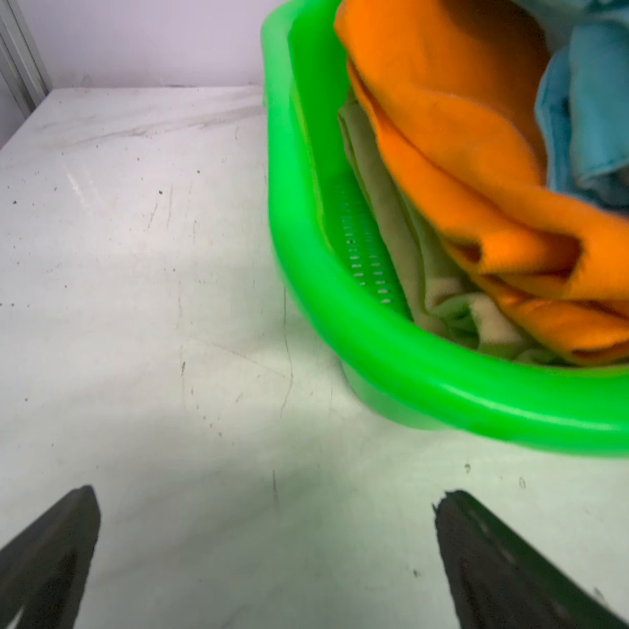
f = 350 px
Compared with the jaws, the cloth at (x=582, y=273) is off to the right.
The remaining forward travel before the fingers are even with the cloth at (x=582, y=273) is 0.032 metres.
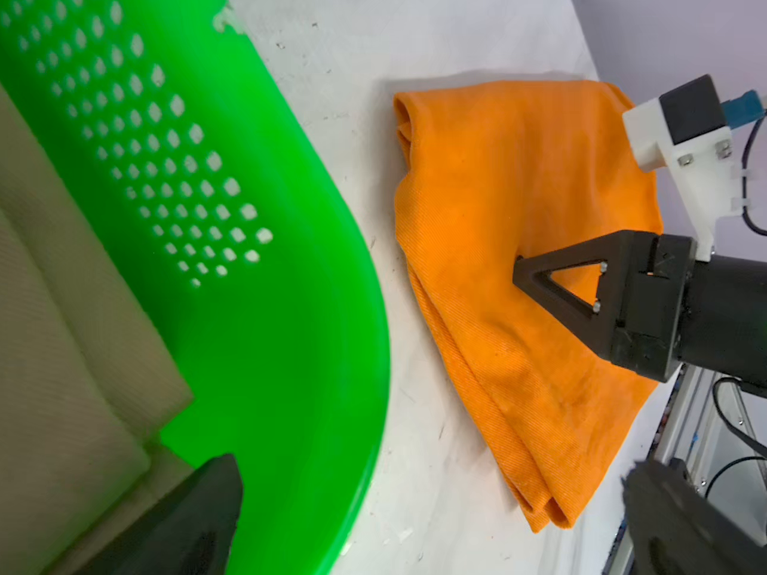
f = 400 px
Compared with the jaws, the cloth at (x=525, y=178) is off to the right.
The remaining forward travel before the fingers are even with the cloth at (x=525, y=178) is 0.221 metres.
